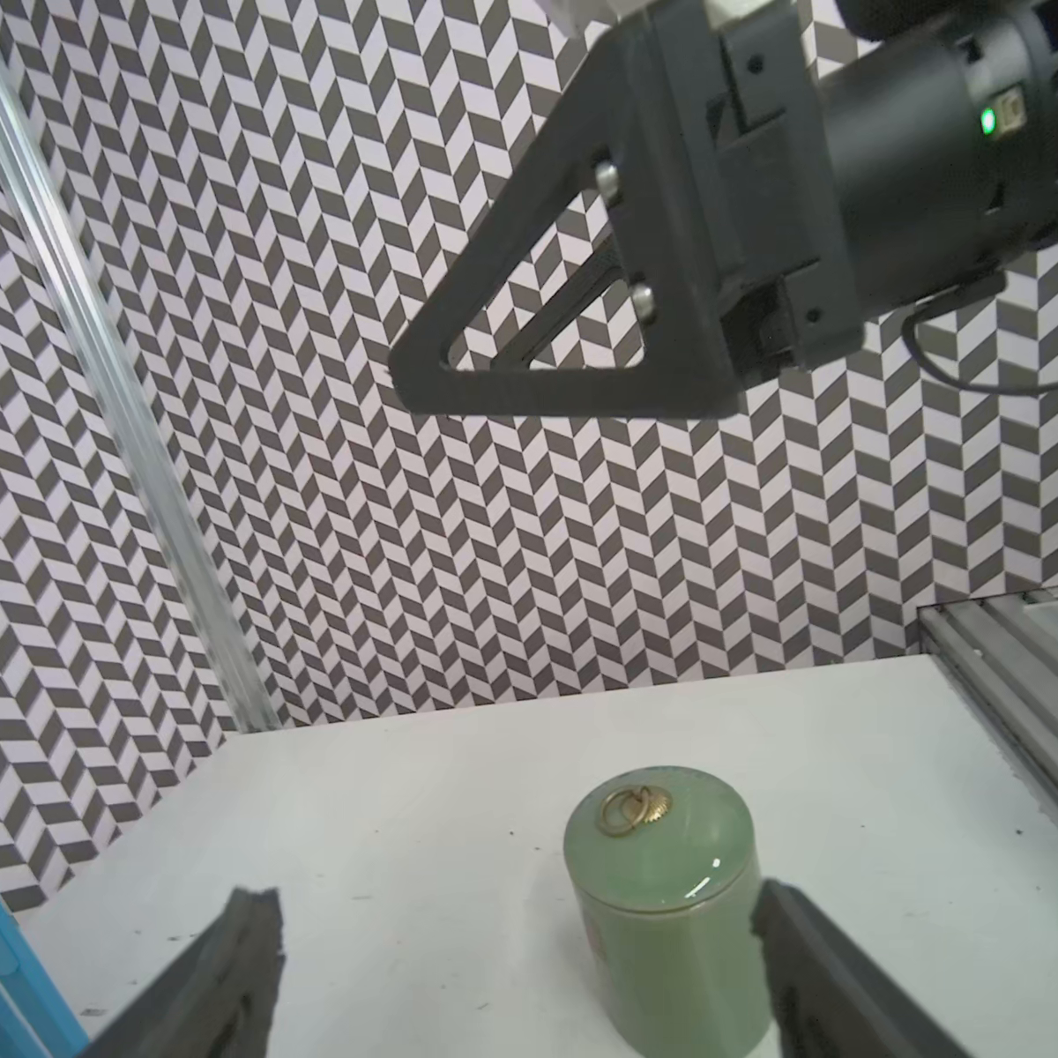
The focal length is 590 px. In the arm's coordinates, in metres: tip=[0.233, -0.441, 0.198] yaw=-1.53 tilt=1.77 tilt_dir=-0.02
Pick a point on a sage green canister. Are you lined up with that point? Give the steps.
Sage green canister: pixel (661, 914)
Spot straight below the gripper: below the picture
Gap right in the picture ≈ 0.032 m
Gap up in the picture ≈ 0.105 m
Picture right, in the arm's axes = (cos(yaw), sin(yaw)) = (cos(-1.53), sin(-1.53)) = (0.041, -0.999)
Picture up, in the arm's axes = (-sin(yaw), cos(yaw)) = (0.999, 0.041)
Move = gap right × picture right + gap up × picture up = 0.032 × (0.041, -0.999) + 0.105 × (0.999, 0.041) = (0.106, -0.028) m
New position = tip + move = (0.233, -0.441) + (0.106, -0.028) = (0.339, -0.469) m
Distance to move = √(0.106² + (-0.028)²) = 0.110 m
Lined up (within 0.02 m)? 0.110 ≥ 0.02, so no
